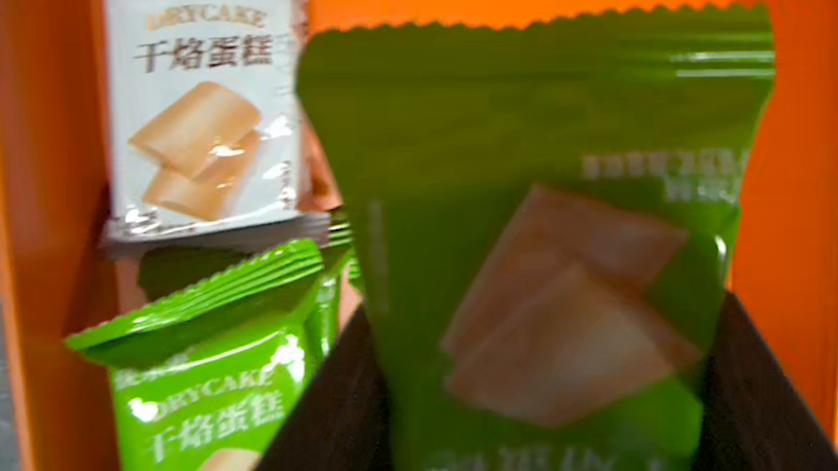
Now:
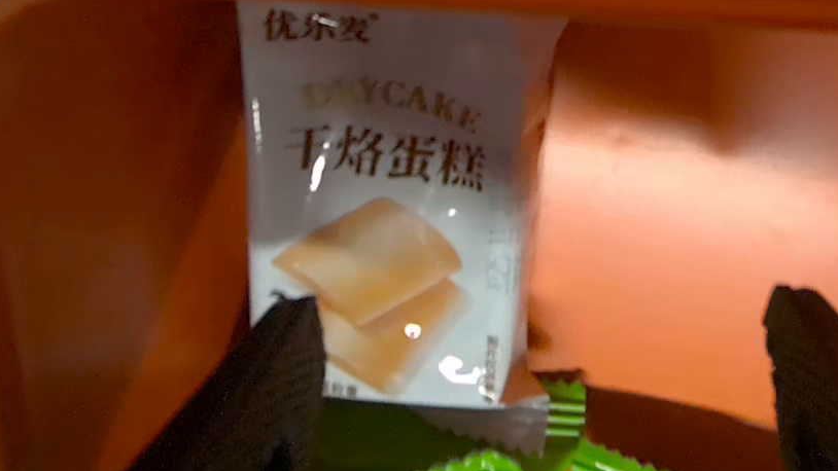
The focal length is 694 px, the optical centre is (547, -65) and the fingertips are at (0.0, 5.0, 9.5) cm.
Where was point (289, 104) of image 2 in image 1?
[137, 28]
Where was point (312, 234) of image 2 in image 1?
[156, 117]
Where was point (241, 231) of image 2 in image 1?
[98, 140]
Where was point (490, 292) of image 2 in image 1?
[283, 131]
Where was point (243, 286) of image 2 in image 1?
[104, 179]
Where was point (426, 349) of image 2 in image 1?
[242, 183]
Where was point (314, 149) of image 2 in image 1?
[155, 58]
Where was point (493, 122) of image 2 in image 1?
[275, 18]
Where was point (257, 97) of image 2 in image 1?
[116, 28]
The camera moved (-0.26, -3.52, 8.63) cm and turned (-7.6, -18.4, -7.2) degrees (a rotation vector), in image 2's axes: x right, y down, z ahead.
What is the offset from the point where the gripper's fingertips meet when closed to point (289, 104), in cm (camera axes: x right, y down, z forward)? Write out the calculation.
Match in image 1: (137, 28)
Lens distortion: small
With the camera's turn undone = (137, 28) rotated by (7.6, 18.4, 7.2) degrees = (396, -103)
Parallax in y = -103 - 104 = -207 px
Pixels from centre = -103 - (-65) = -38 px
Depth = (focal length * move down - pixels from centre * move ahead) / parallax = (694 * (-3.52) - (-38) * 8.63) / (-207) = (-2442.88 - (-327.94)) / (-207) = -2114.94 / (-207) = 10.2 cm
Right of the camera: about -3.8 cm
Down from the camera: about 2.3 cm
Offset = (right, down, depth) - fingertips = (-3.8, 2.3, 10.2) - (0.0, 5.0, 9.5) = (-3.8, -2.7, 0.7) cm
Between the fingers? no
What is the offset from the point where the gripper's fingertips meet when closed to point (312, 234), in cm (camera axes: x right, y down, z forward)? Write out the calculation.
Match in image 1: (156, 117)
Lens distortion: small
With the camera's turn undone = (156, 117) rotated by (7.6, 18.4, 7.2) degrees = (405, -25)
Parallax in y = -25 - 234 = -259 px
Pixels from centre = -25 - (-65) = 40 px
Depth = (focal length * move down - pixels from centre * move ahead) / parallax = (694 * (-3.52) - 40 * 8.63) / (-259) = (-2442.88 - 345.2) / (-259) = -2788.08 / (-259) = 10.8 cm
Right of the camera: about -3.6 cm
Down from the camera: about 4.3 cm
Offset = (right, down, depth) - fingertips = (-3.6, 4.3, 10.8) - (0.0, 5.0, 9.5) = (-3.6, -0.7, 1.3) cm
Between the fingers? maybe
